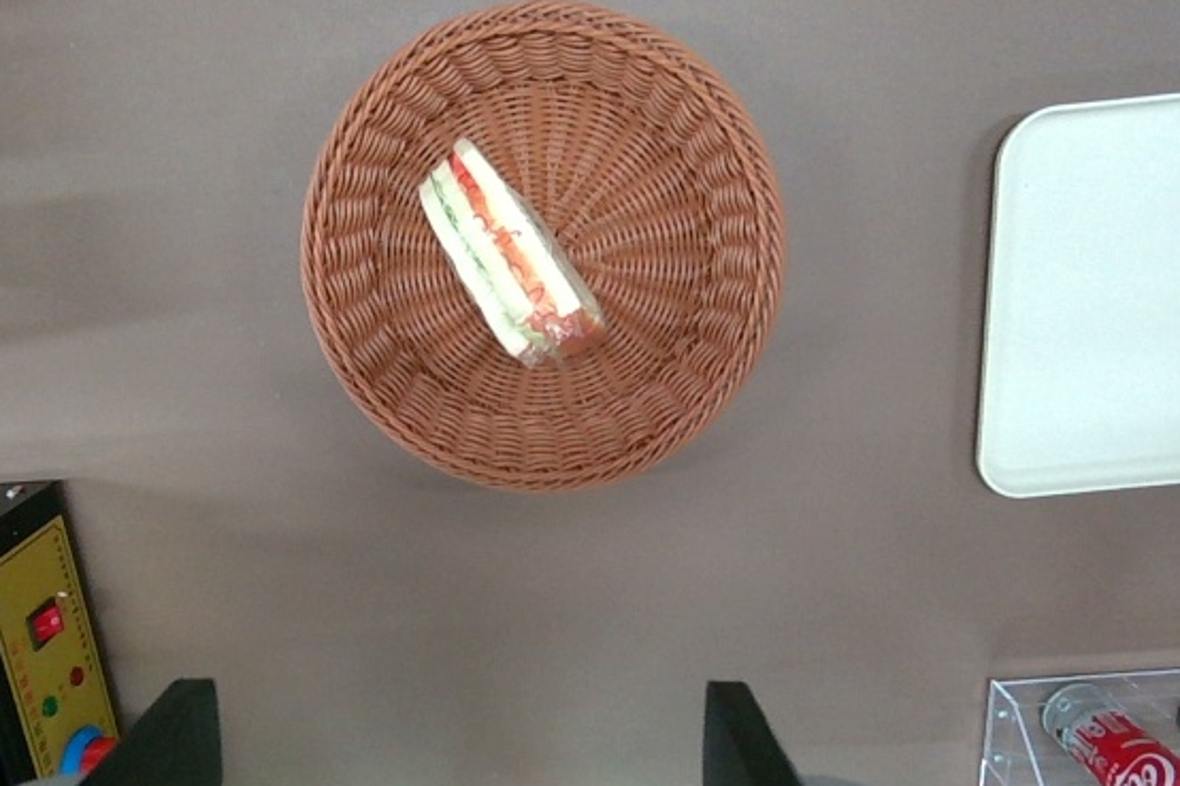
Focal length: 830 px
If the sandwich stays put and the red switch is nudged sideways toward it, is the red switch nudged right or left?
Right.
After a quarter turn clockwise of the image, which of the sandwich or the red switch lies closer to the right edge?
The sandwich.
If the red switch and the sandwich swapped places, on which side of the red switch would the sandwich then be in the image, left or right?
Left.
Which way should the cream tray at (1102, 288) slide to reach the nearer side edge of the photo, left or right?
Right.
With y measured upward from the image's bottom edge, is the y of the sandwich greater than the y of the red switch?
Yes.
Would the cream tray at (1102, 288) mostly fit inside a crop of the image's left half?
No.
